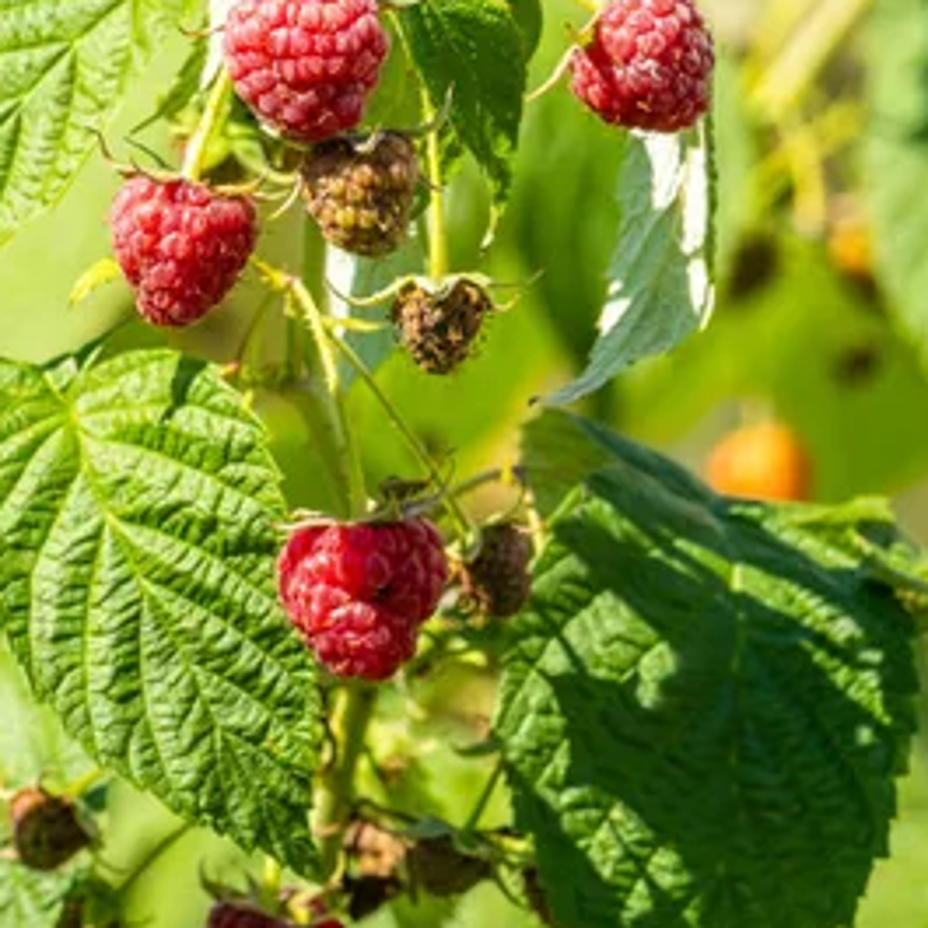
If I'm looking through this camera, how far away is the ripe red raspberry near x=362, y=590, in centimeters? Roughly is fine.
53
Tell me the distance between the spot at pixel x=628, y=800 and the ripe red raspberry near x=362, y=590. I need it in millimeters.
55
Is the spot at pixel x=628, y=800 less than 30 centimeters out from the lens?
No.
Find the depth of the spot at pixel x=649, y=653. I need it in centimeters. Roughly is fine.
57
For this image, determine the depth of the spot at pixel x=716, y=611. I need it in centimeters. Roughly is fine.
58
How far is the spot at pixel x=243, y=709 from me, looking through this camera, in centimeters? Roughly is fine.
53
